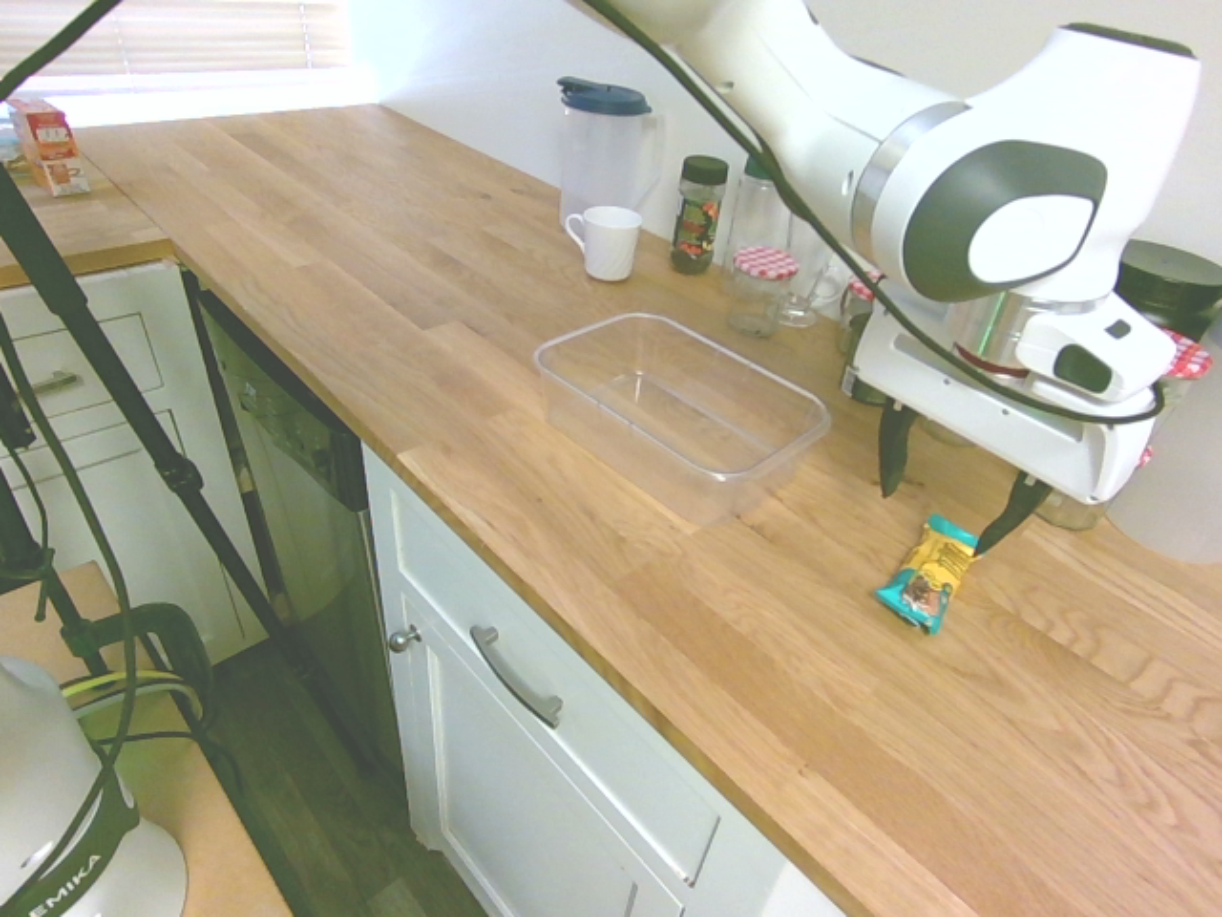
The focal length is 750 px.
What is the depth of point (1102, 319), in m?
0.439
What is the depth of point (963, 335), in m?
0.472
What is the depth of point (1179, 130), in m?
0.375
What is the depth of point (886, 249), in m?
0.387
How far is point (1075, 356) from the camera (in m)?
0.429
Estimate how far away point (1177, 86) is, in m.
0.360
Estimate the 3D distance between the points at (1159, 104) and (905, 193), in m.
0.128
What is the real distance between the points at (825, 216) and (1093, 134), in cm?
13.2
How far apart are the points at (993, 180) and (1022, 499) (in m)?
0.255
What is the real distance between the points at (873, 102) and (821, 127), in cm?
3.0
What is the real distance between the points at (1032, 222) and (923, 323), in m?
0.159
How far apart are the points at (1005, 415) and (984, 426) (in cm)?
1.8
